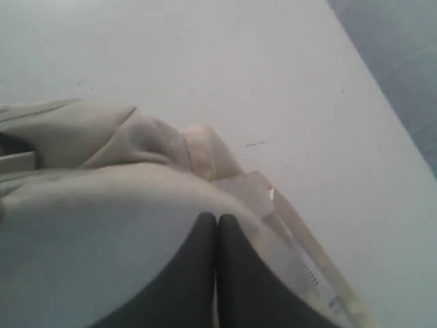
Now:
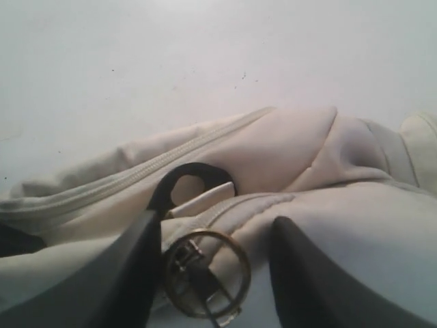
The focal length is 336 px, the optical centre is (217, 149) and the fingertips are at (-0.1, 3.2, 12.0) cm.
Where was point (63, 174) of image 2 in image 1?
out of view
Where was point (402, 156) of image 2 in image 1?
[182, 149]
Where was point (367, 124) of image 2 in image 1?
[156, 121]
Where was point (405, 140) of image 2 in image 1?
[186, 138]
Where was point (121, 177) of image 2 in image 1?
out of view
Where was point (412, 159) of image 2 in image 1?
[190, 151]
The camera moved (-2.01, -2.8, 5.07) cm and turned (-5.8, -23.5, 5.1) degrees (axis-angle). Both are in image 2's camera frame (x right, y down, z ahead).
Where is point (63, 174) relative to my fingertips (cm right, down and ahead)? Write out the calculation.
In image 1: out of view, so can't triangulate
Estimated depth ≈ 17.0 cm
Right of the camera = (x - centre x) × depth / focal length = (63 - 217) × 17.0 / 336 = -7.8 cm
Down from the camera = (y - centre y) × depth / focal length = (174 - 149) × 17.0 / 336 = 1.3 cm
From the fingertips = (right, down, depth) - fingertips = (-7.8, 1.3, 17.0) - (-0.1, 3.2, 12.0) = (-7.7, -1.9, 5.0) cm
Is that point where the fingertips would close? no
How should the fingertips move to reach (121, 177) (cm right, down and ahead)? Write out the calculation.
In image 1: out of view, so can't triangulate
Estimated depth ≈ 17.1 cm
Right of the camera = (x - centre x) × depth / focal length = (121 - 217) × 17.1 / 336 = -4.9 cm
Down from the camera = (y - centre y) × depth / focal length = (177 - 149) × 17.1 / 336 = 1.4 cm
From the fingertips = (right, down, depth) - fingertips = (-4.9, 1.4, 17.1) - (-0.1, 3.2, 12.0) = (-4.8, -1.8, 5.1) cm
Is that point where the fingertips would close? no
